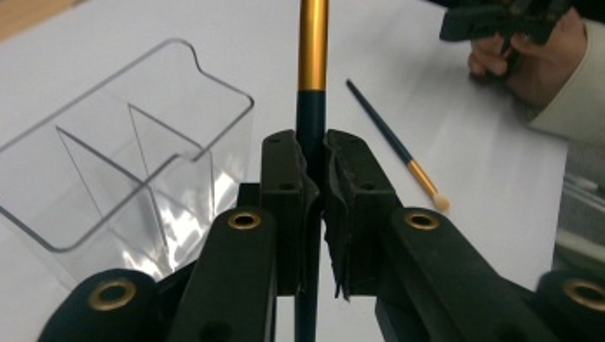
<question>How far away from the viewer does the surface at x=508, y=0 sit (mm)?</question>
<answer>313</answer>
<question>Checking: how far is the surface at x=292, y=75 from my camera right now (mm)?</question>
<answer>379</answer>
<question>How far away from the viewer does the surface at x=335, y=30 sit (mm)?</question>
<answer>440</answer>
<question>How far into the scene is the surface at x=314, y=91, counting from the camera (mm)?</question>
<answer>96</answer>
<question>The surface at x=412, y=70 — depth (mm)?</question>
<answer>411</answer>
